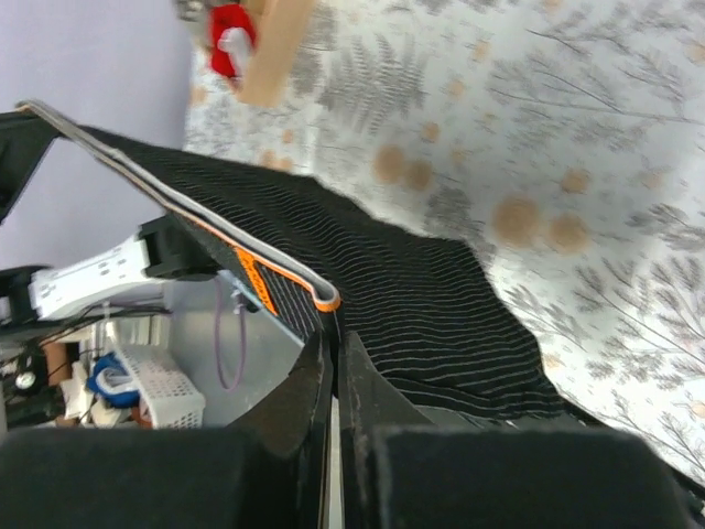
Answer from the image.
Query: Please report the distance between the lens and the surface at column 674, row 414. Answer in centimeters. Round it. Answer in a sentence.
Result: The surface at column 674, row 414 lies at roughly 31cm from the camera.
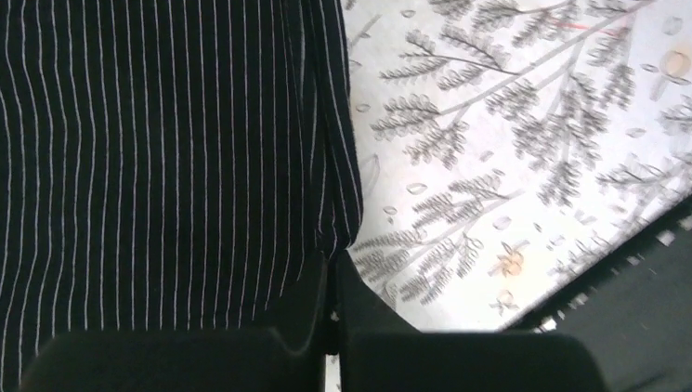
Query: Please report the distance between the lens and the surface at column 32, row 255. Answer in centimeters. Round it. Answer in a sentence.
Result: The surface at column 32, row 255 lies at roughly 16cm from the camera.
